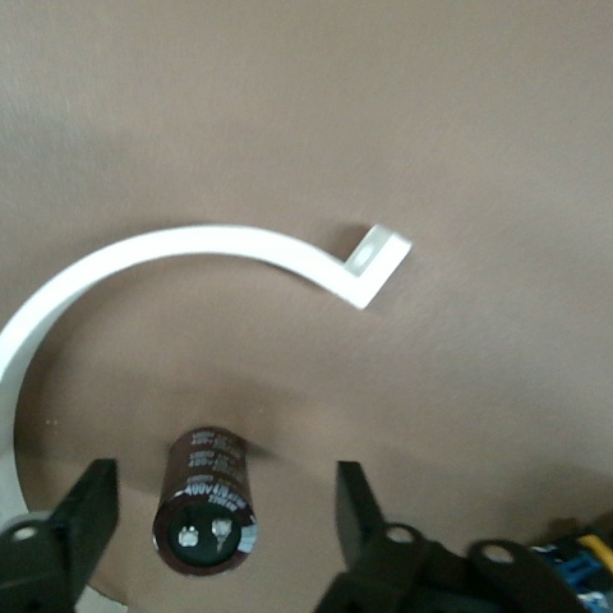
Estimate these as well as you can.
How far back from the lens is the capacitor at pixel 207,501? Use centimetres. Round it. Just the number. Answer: 14
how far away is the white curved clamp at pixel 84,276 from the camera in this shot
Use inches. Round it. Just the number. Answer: 6
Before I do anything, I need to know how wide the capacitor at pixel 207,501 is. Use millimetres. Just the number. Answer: 26
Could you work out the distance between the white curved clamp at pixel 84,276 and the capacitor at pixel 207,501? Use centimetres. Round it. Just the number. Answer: 7
